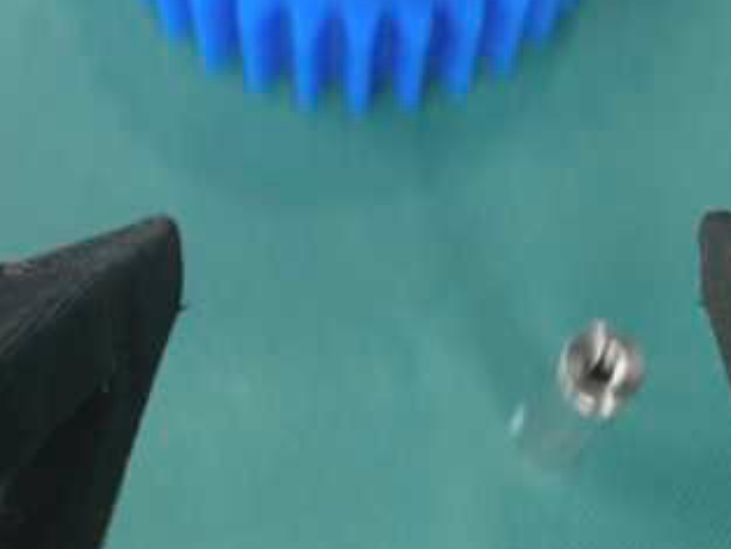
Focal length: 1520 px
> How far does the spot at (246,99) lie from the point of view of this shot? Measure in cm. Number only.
26.0
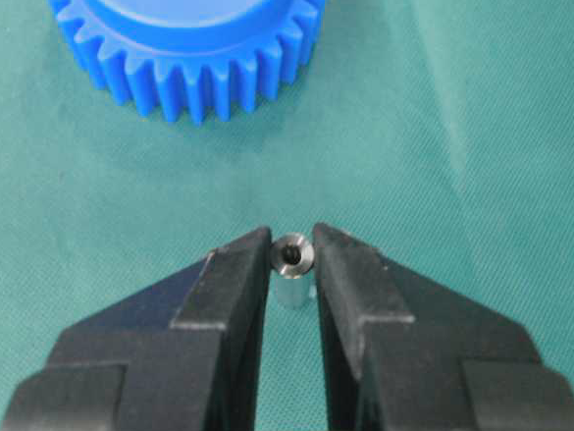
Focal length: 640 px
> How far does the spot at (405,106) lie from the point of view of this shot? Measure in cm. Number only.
21.8
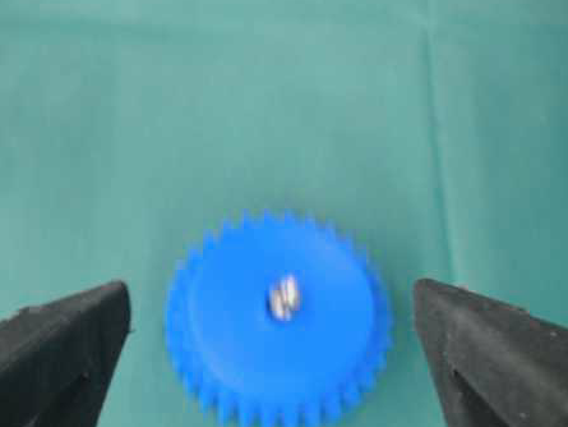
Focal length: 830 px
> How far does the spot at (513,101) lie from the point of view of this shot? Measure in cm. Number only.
38.9
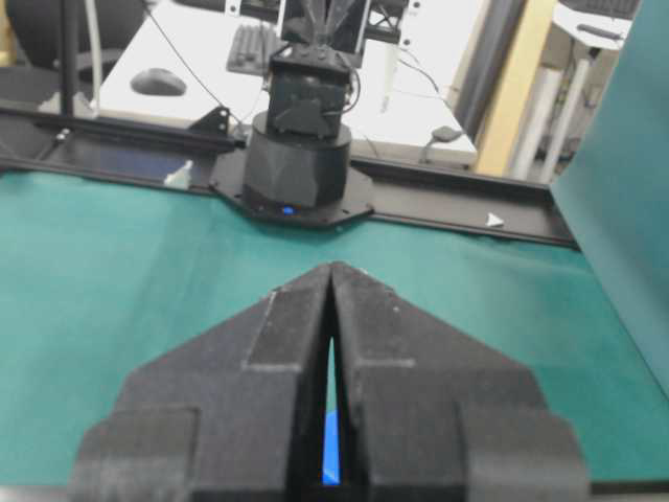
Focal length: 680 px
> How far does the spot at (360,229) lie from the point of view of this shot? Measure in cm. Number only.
77.9
